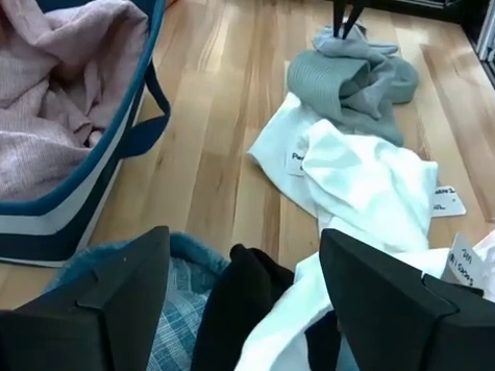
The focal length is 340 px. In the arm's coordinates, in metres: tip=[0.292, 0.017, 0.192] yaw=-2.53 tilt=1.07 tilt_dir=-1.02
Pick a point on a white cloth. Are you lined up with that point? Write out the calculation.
White cloth: pixel (364, 186)
Going straight down, the gripper lands at: (215, 343)
Error right in the image: about 0.148 m
Error up in the image: about 0.160 m
Image right, in the arm's axes = (cos(yaw), sin(yaw)) = (cos(-2.53), sin(-2.53)) = (-0.819, -0.574)
Image up, in the arm's axes = (-sin(yaw), cos(yaw)) = (0.574, -0.819)
Move = error right * image right + error up * image up = 0.148 * (-0.819, -0.574) + 0.160 * (0.574, -0.819) = (-0.029, -0.216) m
New position = tip + move = (0.292, 0.017) + (-0.029, -0.216) = (0.263, -0.199) m
Distance to move = sqrt((-0.029)^2 + (-0.216)^2) = 0.218 m
Lined up (within 0.02 m)? 0.218 >= 0.02, so no
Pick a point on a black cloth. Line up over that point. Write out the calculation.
Black cloth: pixel (255, 280)
Going straight down, the gripper lands at: (215, 343)
Error right in the image: about 0.021 m
Error up in the image: about 0.030 m
Image right, in the arm's axes = (cos(yaw), sin(yaw)) = (cos(-2.53), sin(-2.53)) = (-0.819, -0.574)
Image up, in the arm's axes = (-sin(yaw), cos(yaw)) = (0.574, -0.819)
Move = error right * image right + error up * image up = 0.021 * (-0.819, -0.574) + 0.030 * (0.574, -0.819) = (0.000, -0.037) m
New position = tip + move = (0.292, 0.017) + (0.000, -0.037) = (0.292, -0.020) m
Distance to move = sqrt(0.000^2 + (-0.037)^2) = 0.037 m
Lined up already (within 0.02 m)? 0.037 >= 0.02, so no
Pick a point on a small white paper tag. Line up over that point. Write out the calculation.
Small white paper tag: pixel (447, 203)
Going straight down, the gripper lands at: (215, 343)
Error right in the image: about 0.263 m
Error up in the image: about 0.173 m
Image right, in the arm's axes = (cos(yaw), sin(yaw)) = (cos(-2.53), sin(-2.53)) = (-0.819, -0.574)
Image up, in the arm's axes = (-sin(yaw), cos(yaw)) = (0.574, -0.819)
Move = error right * image right + error up * image up = 0.263 * (-0.819, -0.574) + 0.173 * (0.574, -0.819) = (-0.116, -0.293) m
New position = tip + move = (0.292, 0.017) + (-0.116, -0.293) = (0.176, -0.276) m
Distance to move = sqrt((-0.116)^2 + (-0.293)^2) = 0.315 m
Lined up already (within 0.02 m)? 0.315 >= 0.02, so no
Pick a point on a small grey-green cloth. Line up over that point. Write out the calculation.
Small grey-green cloth: pixel (348, 78)
Going straight down, the gripper lands at: (215, 343)
Error right in the image: about 0.160 m
Error up in the image: about 0.304 m
Image right, in the arm's axes = (cos(yaw), sin(yaw)) = (cos(-2.53), sin(-2.53)) = (-0.819, -0.574)
Image up, in the arm's axes = (-sin(yaw), cos(yaw)) = (0.574, -0.819)
Move = error right * image right + error up * image up = 0.160 * (-0.819, -0.574) + 0.304 * (0.574, -0.819) = (0.043, -0.341) m
New position = tip + move = (0.292, 0.017) + (0.043, -0.341) = (0.335, -0.324) m
Distance to move = sqrt(0.043^2 + (-0.341)^2) = 0.344 m
Lined up already (within 0.02 m)? 0.344 >= 0.02, so no
